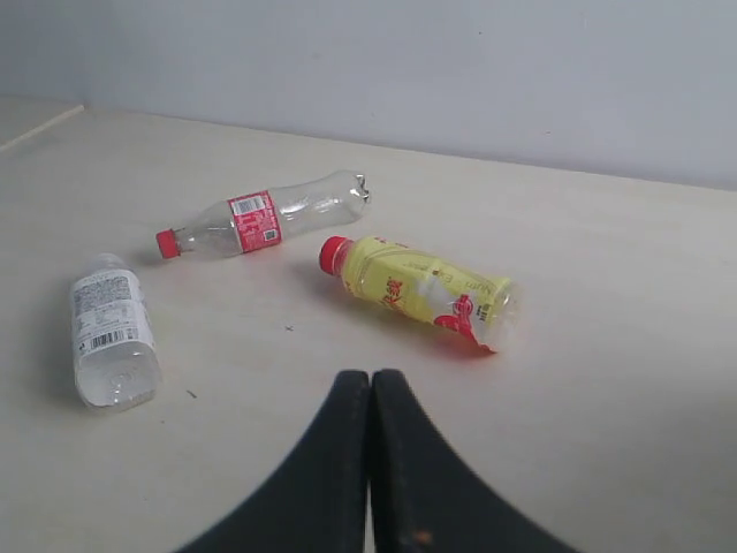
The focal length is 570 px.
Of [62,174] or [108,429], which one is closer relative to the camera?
[108,429]

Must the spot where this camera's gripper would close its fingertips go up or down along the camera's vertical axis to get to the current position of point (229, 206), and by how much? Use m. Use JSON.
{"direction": "up", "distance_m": 0.087}

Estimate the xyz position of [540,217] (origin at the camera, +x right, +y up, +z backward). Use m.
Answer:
(0.205, 0.044, -0.670)

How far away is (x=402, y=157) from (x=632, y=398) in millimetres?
467

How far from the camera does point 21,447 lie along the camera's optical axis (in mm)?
476

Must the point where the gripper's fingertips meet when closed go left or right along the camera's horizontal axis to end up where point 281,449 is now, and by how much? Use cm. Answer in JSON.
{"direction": "left", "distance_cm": 6.9}

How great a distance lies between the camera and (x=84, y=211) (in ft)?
2.54

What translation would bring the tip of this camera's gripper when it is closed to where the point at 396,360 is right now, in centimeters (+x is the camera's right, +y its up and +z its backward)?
(2.6, -6.2, -39.4)

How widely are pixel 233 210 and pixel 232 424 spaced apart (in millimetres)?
249

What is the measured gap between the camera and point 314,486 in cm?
7.4

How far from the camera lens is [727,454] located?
1.366 ft

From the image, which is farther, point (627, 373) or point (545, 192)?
point (545, 192)

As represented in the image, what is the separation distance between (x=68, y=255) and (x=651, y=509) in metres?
0.66

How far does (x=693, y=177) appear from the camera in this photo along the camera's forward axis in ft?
2.29

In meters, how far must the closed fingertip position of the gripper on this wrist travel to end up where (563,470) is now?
0.35

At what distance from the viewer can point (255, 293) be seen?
0.61m

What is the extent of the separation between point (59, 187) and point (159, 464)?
55.0cm

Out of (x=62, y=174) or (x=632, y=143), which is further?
(x=62, y=174)

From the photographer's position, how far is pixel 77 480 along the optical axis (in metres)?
0.45

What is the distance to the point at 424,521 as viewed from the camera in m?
0.07

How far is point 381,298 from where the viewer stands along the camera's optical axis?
0.54m

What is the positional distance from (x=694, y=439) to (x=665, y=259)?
0.726ft

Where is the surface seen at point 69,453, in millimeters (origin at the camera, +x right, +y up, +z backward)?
(-242, -162, -468)

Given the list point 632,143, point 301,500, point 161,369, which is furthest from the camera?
point 632,143

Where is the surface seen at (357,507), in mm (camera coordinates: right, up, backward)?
(-1, -32, -73)

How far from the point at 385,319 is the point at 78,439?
28.5cm

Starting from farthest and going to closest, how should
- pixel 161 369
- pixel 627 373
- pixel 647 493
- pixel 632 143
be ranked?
pixel 632 143 > pixel 161 369 > pixel 627 373 > pixel 647 493
